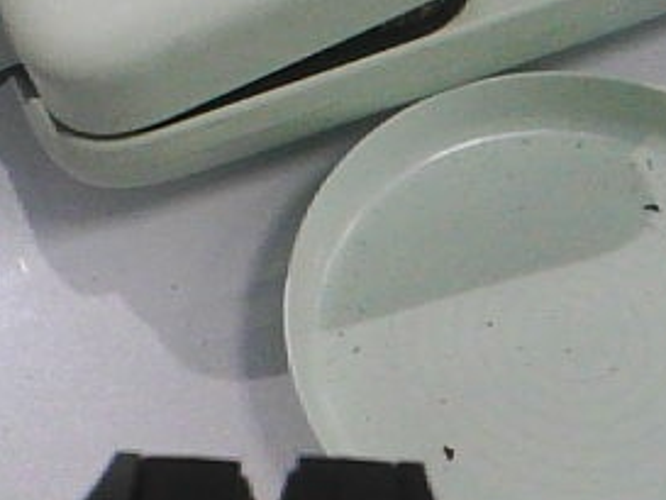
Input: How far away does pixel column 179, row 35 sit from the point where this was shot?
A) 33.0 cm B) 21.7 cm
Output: A)
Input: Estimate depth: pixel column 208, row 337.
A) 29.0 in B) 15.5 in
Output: B)
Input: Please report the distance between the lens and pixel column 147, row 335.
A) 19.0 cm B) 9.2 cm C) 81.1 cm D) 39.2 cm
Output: D)
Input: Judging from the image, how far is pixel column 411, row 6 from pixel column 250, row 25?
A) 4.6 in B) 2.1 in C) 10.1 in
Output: B)
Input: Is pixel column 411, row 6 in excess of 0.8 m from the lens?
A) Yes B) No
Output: B)
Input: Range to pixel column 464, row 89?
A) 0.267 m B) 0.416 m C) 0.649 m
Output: B)
